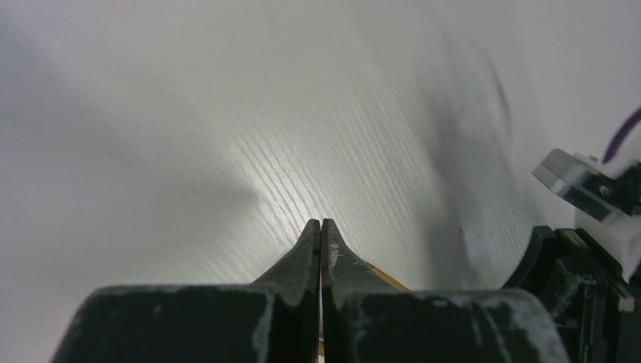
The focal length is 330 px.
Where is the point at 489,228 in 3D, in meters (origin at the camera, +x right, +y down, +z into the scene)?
(0.145, 0.041, 0.288)

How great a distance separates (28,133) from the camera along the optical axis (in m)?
0.138

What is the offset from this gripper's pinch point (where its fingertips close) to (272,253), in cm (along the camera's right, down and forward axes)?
(-3.0, 2.4, 4.6)

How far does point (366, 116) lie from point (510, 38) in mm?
160

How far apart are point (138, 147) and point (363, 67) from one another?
138mm

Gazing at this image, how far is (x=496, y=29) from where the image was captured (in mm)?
262

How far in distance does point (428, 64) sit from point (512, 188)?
0.146 m

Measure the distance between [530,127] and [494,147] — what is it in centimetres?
5.2

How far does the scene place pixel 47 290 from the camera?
0.148 m

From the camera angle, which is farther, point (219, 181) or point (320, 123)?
point (320, 123)

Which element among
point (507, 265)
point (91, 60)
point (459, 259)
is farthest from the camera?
point (507, 265)

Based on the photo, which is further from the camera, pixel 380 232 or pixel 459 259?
pixel 459 259

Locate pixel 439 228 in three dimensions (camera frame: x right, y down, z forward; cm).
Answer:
(9.0, 3.7, 25.9)

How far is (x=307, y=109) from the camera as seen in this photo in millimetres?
195

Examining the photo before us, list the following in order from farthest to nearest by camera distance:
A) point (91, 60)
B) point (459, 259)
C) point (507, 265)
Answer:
point (507, 265) > point (459, 259) > point (91, 60)

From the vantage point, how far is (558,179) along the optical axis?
0.631ft

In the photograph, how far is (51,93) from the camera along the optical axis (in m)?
0.140

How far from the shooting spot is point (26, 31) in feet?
0.442

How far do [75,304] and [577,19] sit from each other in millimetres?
452

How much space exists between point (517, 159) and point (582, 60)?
13.6 cm

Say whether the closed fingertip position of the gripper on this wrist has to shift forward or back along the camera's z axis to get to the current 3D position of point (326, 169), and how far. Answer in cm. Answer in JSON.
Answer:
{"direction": "forward", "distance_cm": 5.7}

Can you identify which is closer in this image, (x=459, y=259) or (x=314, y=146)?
(x=314, y=146)

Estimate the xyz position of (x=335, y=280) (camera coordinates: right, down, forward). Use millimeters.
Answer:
(3, 24, 80)

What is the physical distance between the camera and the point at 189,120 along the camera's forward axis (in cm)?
16.7

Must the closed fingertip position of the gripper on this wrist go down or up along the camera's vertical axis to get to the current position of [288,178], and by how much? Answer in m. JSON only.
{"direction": "up", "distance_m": 0.021}

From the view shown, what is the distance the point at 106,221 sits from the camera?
0.509 ft

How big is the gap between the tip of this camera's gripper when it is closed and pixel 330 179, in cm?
6.3
